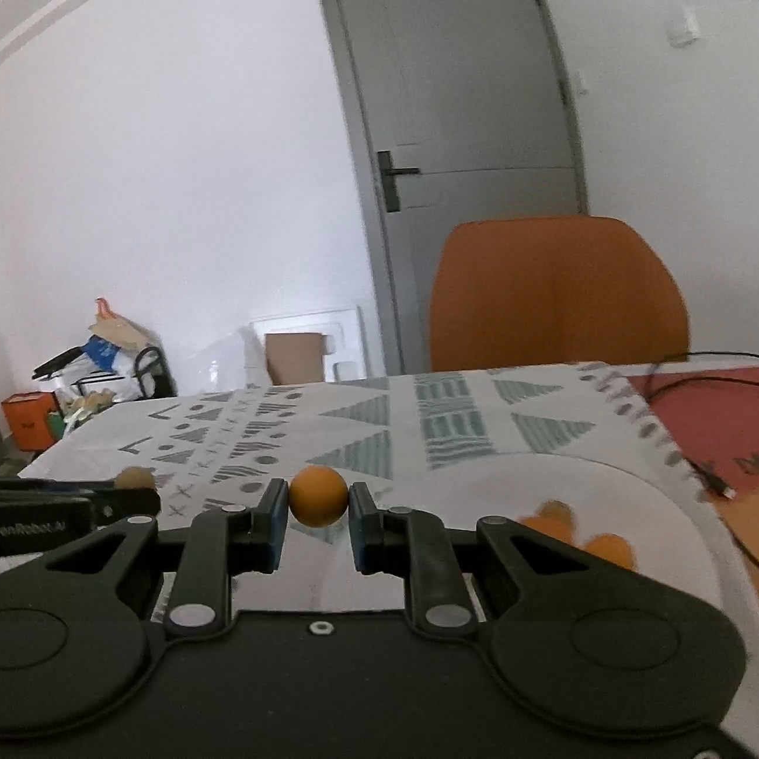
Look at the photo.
(1) If this photo were printed on thin paper and viewed from the front, which side would the white plate at column 572, row 502 be on, left or right?
Solution: right
(2) What sign is the white plate at column 572, row 502's horizontal offset from centre if leftward counts as positive, negative or positive?
Solution: negative
